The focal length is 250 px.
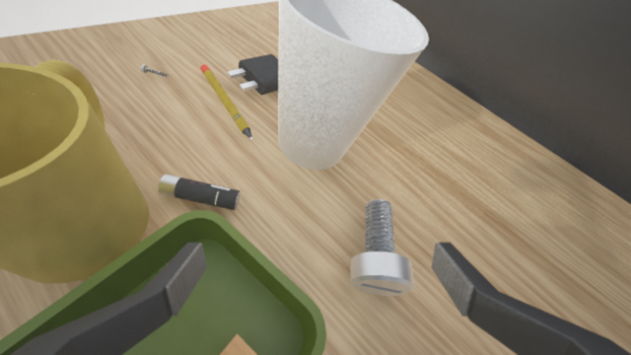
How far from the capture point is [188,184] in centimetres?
16.5

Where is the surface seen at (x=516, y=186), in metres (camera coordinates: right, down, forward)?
(0.220, 0.010, 0.273)

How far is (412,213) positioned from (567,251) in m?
0.160

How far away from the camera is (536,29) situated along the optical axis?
333mm

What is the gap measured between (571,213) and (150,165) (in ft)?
1.349

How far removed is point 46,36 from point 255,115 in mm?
204

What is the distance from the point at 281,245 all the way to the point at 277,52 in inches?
9.70

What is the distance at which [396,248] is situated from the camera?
19.2cm

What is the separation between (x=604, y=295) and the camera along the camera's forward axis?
8.52 inches

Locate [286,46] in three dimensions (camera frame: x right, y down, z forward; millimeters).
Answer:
(-16, -74, 141)

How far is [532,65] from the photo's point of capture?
1.160 ft

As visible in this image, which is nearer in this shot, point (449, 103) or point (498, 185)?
point (498, 185)

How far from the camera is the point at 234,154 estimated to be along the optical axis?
20.5cm

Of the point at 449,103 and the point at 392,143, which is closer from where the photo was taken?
the point at 392,143

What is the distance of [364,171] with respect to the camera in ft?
0.757

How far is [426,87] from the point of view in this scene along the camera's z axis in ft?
1.163
